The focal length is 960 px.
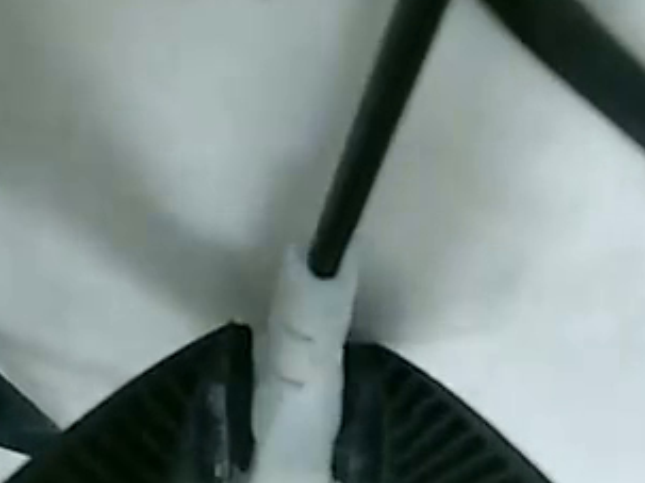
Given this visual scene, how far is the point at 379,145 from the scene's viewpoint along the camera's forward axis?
0.094 m

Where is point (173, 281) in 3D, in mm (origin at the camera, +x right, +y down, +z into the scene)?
(-19, 5, 121)

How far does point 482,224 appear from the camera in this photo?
10.1 cm

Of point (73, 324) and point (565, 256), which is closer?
point (565, 256)

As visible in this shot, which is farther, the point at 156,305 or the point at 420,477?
the point at 156,305

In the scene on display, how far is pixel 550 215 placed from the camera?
98 mm

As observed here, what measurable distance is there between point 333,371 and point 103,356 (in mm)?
41

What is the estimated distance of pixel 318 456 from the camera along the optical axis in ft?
0.390

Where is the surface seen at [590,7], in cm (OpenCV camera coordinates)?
(2.2, -1.9, 7.9)

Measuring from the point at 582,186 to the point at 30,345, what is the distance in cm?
8.5

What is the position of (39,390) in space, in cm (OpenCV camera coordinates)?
(-4.4, 2.3, 15.1)

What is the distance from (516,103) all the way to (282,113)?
0.023m

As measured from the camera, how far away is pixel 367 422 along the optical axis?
0.377 ft

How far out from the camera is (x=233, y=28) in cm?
8.8

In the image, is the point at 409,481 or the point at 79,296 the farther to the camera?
the point at 79,296

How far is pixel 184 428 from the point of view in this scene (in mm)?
109

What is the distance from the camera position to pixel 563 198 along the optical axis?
9.6cm

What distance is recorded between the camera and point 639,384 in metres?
0.117

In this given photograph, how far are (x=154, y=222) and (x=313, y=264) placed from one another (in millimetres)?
20

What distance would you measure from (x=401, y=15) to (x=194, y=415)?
2.11 inches
